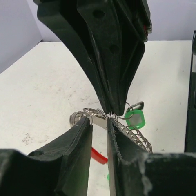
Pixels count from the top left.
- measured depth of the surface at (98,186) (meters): 0.313
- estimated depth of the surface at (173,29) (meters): 0.676
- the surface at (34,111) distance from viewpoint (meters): 0.509
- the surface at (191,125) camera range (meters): 0.363
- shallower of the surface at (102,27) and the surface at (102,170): surface at (102,27)
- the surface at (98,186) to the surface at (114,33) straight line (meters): 0.278
